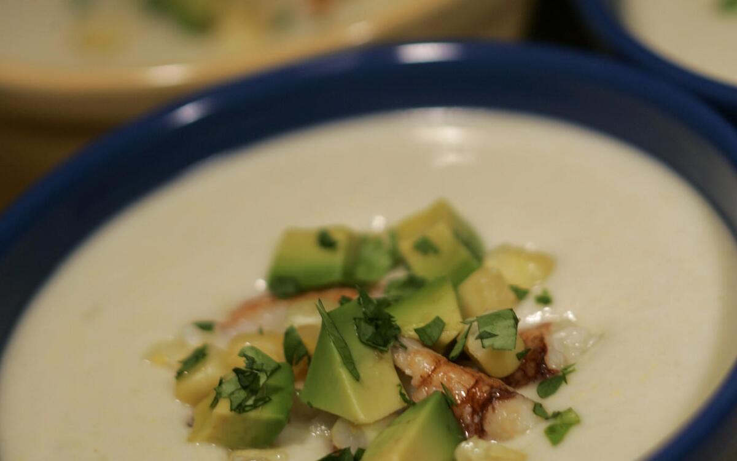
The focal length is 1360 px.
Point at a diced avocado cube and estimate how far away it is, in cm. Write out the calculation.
Location: (340, 380)
Endpoints: (328, 313), (370, 421)
Span in pixels = √((370 − 328)² + (421 − 313)²) = 116 px
Real span ≈ 2.0 cm
Depth = focal length × real span ÷ span in pixels = 1360 × 2.0 ÷ 116 = 23.4 cm
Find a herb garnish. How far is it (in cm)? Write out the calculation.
Location: (338, 342)
Endpoints: (317, 299), (358, 380)
Span in pixels = √((358 − 317)² + (380 − 299)²) = 91 px
Real span ≈ 1.5 cm
Depth = focal length × real span ÷ span in pixels = 1360 × 1.5 ÷ 91 = 22.4 cm
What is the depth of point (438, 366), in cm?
23.0
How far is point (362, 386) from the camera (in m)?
0.227
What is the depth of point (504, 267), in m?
0.260
